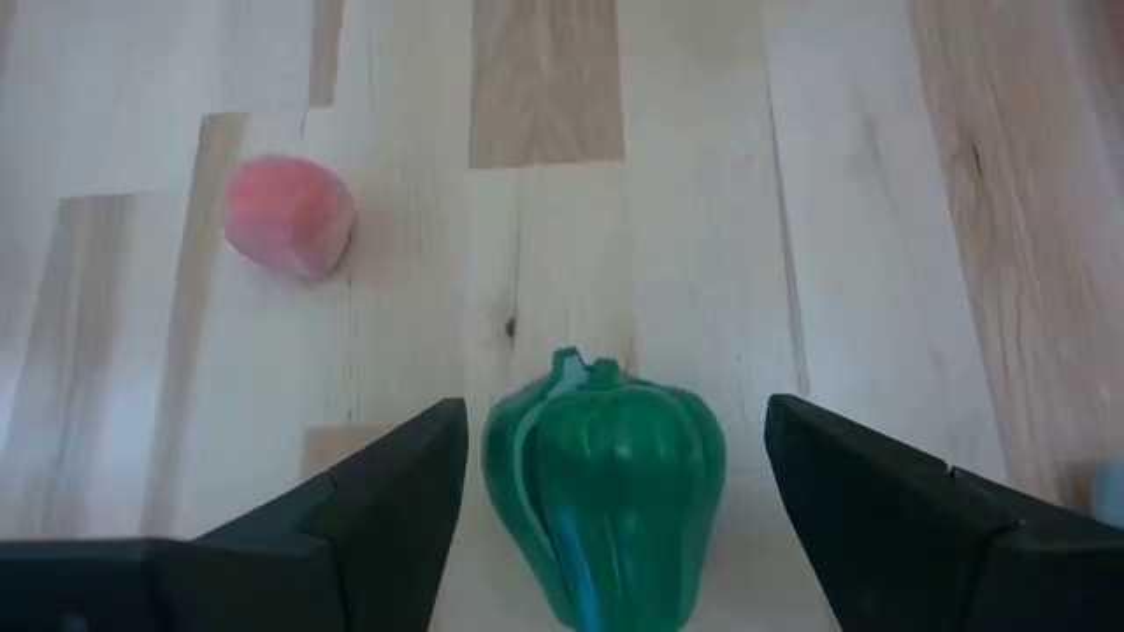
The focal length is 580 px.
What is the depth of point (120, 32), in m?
0.192
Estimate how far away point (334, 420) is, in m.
0.152
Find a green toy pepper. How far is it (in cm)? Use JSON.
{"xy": [605, 483], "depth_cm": 10.3}
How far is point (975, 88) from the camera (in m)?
0.162
